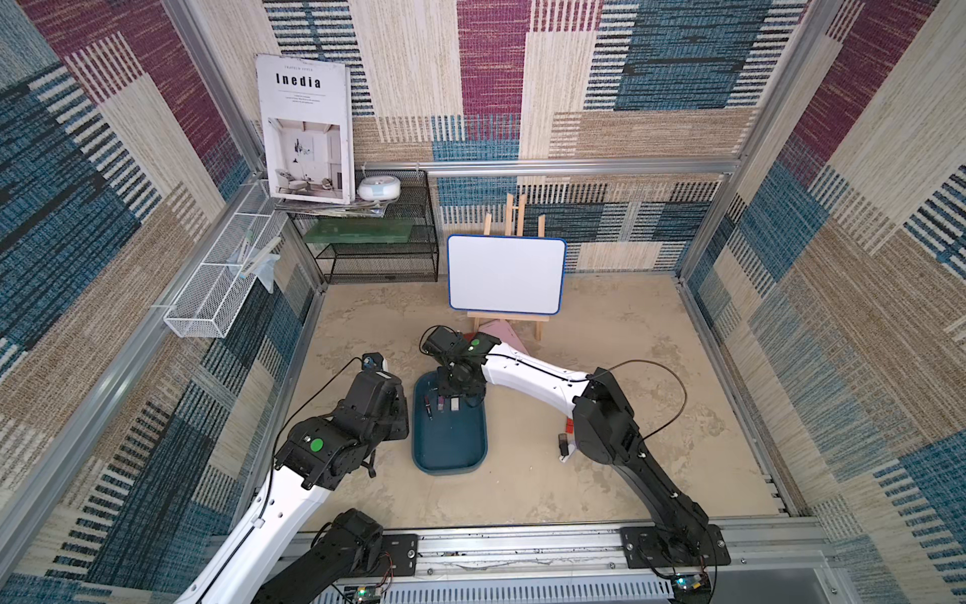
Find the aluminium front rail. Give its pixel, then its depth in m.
(493, 567), 0.738 m
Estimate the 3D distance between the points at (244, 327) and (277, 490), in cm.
58.6
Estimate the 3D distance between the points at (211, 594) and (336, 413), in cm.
21.4
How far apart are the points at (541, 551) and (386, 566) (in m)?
0.305
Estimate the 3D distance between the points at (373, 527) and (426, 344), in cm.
33.6
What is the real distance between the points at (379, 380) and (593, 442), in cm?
32.1
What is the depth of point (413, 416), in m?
0.874
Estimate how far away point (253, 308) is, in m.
0.931
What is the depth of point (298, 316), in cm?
115.3
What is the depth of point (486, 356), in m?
0.661
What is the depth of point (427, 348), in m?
0.753
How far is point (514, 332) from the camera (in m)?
1.064
